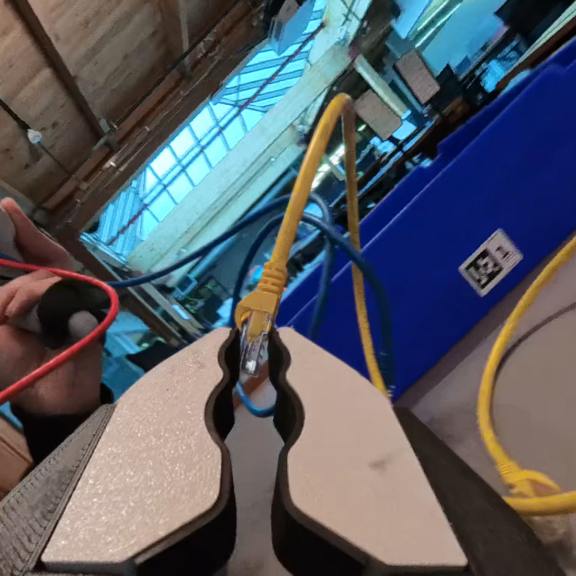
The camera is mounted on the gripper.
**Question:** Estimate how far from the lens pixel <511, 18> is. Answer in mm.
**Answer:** 4260

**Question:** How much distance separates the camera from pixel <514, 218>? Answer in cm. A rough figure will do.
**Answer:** 33

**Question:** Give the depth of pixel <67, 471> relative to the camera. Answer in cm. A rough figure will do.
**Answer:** 7

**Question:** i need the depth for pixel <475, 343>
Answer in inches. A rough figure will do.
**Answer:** 12

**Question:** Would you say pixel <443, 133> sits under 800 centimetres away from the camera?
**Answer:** yes

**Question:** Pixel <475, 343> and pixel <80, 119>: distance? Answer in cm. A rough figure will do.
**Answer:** 547

